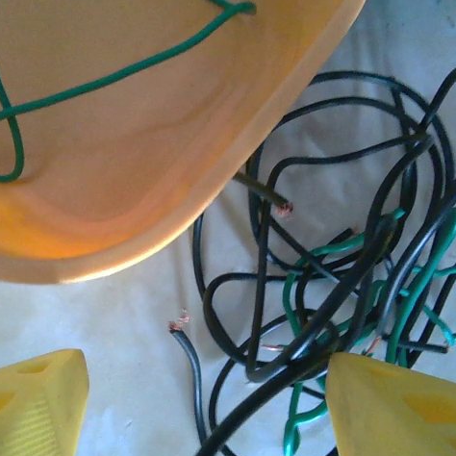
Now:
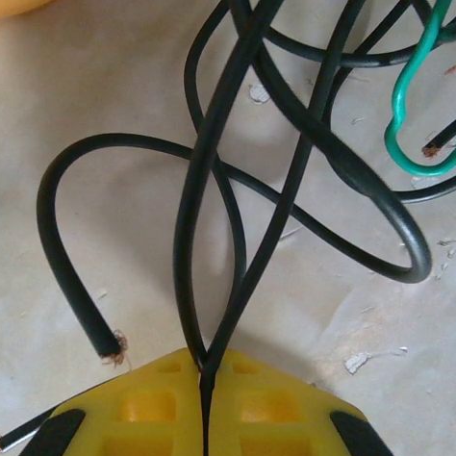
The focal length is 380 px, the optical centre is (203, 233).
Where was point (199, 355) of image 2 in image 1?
on the gripper
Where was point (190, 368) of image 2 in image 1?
on the gripper
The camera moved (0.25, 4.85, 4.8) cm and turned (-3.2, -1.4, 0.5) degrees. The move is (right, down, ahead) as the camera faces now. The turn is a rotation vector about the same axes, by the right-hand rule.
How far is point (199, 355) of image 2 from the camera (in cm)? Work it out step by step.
Same point in image 1: it moves with the camera, so can't triangulate
Estimated depth ≈ 8.3 cm
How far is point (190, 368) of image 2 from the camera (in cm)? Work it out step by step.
Same point in image 1: it moves with the camera, so can't triangulate
Estimated depth ≈ 8.1 cm
